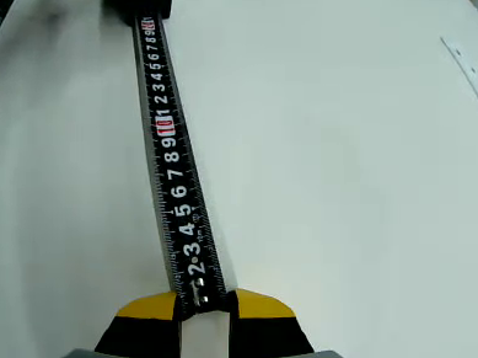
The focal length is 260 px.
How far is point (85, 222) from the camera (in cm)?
14.2
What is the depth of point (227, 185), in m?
0.150
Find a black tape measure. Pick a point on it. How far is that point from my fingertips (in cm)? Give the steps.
Where the fingertips would meet: at (212, 281), depth ≈ 12.5 cm
Black tape measure: at (182, 215), depth ≈ 12.1 cm
Ahead = object depth − fingertip depth = 12.1 − 12.5 = -0.4 cm
Right of the fingertips ≈ -1.5 cm
Down from the fingertips ≈ -3.7 cm
Straight-line distance = √(ahead² + right² + down²) = √((-0.4)² + (-1.5)² + (-3.7)²) = 4.0 cm
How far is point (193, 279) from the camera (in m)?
0.109
